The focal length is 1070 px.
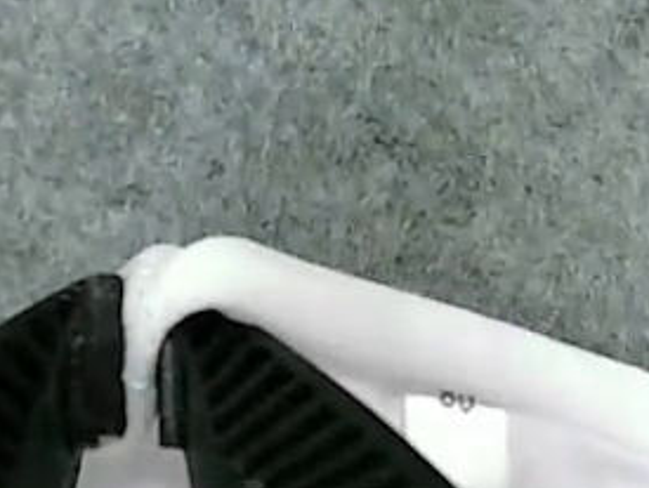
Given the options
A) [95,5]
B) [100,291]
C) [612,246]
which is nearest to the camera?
[100,291]

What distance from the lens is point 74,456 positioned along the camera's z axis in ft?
0.389

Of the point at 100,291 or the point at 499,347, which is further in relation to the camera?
the point at 499,347

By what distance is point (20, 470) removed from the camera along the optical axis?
0.328 ft

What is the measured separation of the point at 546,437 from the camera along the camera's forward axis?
159 millimetres

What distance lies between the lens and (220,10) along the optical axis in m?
0.159

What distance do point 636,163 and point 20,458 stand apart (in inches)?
4.86

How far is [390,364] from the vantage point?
0.486 ft

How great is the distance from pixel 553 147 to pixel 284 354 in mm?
78

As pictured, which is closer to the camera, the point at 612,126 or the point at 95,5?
the point at 95,5

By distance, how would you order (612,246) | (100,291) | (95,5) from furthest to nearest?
(612,246) → (95,5) → (100,291)

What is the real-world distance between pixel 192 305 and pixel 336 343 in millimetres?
21

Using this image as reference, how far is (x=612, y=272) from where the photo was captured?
7.14 inches

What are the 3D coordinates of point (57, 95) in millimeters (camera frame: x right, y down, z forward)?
(-37, -20, 145)

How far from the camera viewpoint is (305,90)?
163 mm

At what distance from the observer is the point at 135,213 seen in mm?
147

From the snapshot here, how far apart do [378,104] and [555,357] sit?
4.5cm

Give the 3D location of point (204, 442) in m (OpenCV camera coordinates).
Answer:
(-0.012, 0.020, 0.110)

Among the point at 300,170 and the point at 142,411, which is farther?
the point at 300,170

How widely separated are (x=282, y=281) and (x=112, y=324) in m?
0.025

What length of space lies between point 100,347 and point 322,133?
0.057 metres

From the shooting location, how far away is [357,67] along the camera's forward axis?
168 millimetres

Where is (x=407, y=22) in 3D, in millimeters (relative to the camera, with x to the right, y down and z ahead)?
(13, -36, 174)
